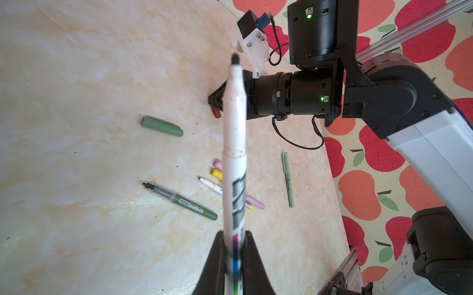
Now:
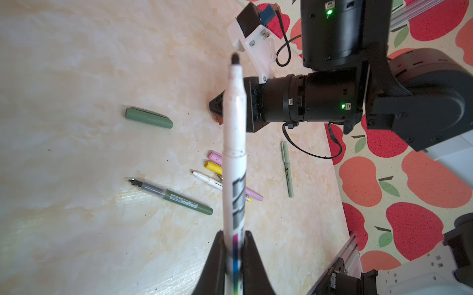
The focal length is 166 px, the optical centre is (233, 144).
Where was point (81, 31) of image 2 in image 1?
[107, 48]
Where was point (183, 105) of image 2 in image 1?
[192, 115]
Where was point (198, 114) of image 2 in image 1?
[206, 124]
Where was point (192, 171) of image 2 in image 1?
[199, 177]
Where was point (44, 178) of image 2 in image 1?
[70, 178]
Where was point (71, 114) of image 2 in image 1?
[95, 121]
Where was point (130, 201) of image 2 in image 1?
[142, 203]
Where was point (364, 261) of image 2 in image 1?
[365, 277]
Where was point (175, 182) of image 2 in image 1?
[183, 187]
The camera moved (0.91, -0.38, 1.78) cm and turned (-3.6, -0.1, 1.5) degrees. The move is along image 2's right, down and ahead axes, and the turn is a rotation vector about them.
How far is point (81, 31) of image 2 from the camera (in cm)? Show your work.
Match in image 1: (107, 48)
Lens distortion: small, but non-square pixels can throw off triangulation
Depth by eye ≈ 19.7 cm
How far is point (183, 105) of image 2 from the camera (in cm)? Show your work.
Match in image 1: (192, 115)
Lens distortion: small
With the camera's turn undone = (192, 115) rotated by (3.6, 0.1, -1.5) degrees = (191, 105)
Parallax in x = 191 − 183 = 8 px, too small to triangulate
Depth by eye ≈ 26.9 cm
